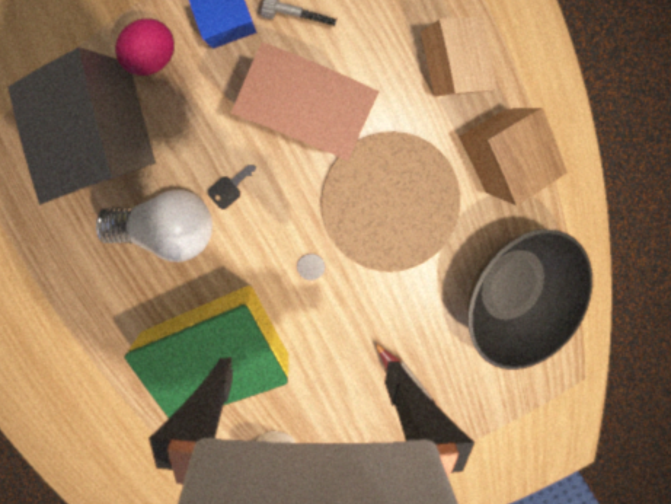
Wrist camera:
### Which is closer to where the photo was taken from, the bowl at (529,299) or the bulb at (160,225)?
That's the bulb.

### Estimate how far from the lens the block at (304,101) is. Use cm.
19.2 cm from the camera.

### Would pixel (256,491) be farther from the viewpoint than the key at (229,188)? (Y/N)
N

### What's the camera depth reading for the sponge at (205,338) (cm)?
Roughly 25.6 cm from the viewpoint.

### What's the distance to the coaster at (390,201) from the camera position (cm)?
Somewhere near 27.4 cm.

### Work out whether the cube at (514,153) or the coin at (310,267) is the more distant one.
I think the coin.

